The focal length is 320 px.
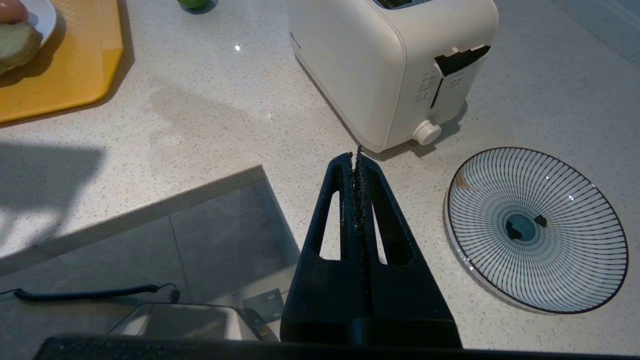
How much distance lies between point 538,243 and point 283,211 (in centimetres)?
29.4

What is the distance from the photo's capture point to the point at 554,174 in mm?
379

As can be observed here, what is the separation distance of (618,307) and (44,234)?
60.9 cm

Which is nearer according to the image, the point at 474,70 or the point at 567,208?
the point at 474,70

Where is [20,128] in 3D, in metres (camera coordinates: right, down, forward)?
(-0.377, -0.066, 0.401)

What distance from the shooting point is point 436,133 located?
36.6 centimetres

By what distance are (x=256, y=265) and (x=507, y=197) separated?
1.027ft

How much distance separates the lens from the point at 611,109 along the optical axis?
47.0cm

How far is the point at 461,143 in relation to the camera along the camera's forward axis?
1.393 feet

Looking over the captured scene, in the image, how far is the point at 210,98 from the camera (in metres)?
0.438

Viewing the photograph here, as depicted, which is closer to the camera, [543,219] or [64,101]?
[543,219]

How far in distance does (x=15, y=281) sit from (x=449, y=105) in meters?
0.509

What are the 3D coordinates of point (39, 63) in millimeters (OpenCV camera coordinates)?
(-397, -166, 452)

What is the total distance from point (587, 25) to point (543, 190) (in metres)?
0.388

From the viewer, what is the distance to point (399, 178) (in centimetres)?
39.3

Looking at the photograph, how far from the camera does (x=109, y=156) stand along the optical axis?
389 millimetres

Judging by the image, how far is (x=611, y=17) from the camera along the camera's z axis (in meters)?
0.550

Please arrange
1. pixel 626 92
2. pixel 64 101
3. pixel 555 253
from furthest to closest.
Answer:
pixel 626 92
pixel 64 101
pixel 555 253

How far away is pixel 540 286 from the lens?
332 mm

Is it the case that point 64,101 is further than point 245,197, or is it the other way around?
point 64,101

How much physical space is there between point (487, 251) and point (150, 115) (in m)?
0.444

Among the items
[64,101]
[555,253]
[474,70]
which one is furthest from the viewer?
[64,101]

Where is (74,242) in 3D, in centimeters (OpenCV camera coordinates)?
(-27.0, 6.8, 35.0)
